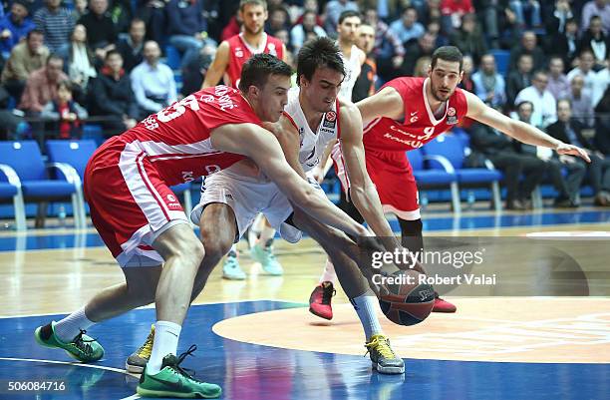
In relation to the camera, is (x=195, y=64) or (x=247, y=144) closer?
(x=247, y=144)

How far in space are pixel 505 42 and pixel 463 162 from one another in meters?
5.34

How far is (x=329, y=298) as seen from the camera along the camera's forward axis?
25.0 feet

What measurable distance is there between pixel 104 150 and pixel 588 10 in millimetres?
18017

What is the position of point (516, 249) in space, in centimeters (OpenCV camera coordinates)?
(221, 52, 1192)

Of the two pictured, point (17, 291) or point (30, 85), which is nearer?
point (17, 291)

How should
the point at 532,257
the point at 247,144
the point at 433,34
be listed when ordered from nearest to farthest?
the point at 247,144, the point at 532,257, the point at 433,34

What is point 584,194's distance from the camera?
19359 millimetres

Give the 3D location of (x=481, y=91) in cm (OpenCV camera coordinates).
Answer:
(291, -179, 1883)

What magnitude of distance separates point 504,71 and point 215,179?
15848mm

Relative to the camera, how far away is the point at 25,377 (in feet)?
18.6

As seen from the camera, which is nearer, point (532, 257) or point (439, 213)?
point (532, 257)

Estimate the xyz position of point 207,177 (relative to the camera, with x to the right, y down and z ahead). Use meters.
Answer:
(-0.54, -0.13, 6.39)

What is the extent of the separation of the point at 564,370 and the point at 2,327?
3587 mm

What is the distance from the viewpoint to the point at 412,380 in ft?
18.2

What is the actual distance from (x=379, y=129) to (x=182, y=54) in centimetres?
1052

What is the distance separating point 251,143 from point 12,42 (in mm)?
11715

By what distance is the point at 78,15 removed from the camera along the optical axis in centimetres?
1698

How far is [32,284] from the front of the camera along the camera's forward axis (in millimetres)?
9461

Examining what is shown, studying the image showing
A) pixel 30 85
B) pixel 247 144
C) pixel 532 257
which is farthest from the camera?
pixel 30 85

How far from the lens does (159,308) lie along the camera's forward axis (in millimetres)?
5266

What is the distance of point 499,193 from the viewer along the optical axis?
18.3 m

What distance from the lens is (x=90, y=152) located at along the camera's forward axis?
1469cm
